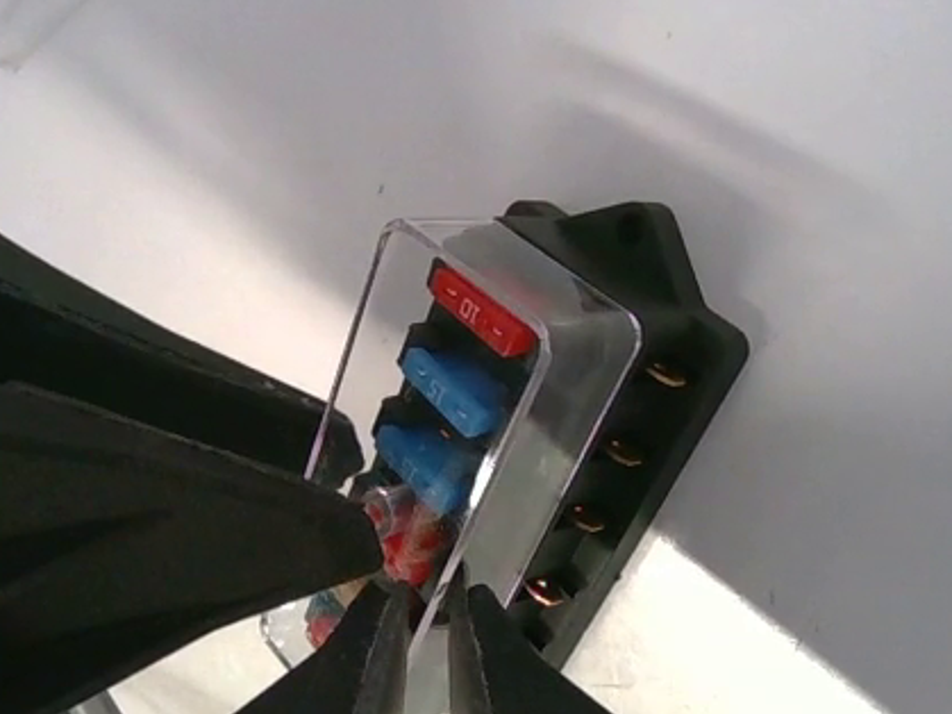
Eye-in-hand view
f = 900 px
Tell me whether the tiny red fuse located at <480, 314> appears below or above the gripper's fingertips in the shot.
above

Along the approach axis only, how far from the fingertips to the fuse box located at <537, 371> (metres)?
0.016 m

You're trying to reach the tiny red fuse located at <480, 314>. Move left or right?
right

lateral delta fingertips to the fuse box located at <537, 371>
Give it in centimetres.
right 1.9 cm

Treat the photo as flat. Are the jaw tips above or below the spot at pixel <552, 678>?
above

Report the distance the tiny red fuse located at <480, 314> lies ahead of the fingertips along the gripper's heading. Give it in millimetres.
27 mm

